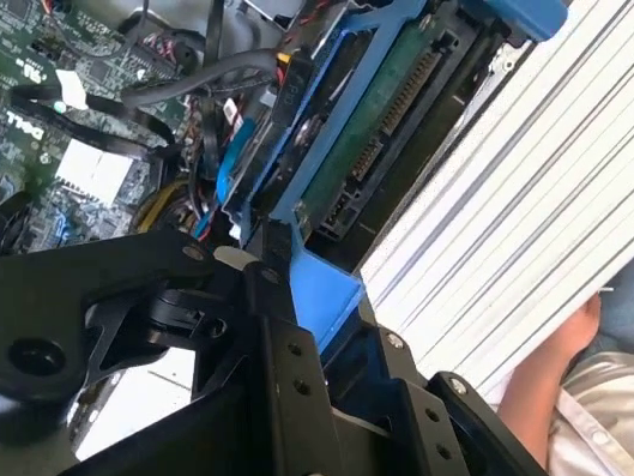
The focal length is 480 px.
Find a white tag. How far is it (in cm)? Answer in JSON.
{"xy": [73, 95], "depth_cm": 24.0}
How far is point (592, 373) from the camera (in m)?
0.697
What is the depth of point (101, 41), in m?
0.320
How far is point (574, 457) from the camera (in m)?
0.628
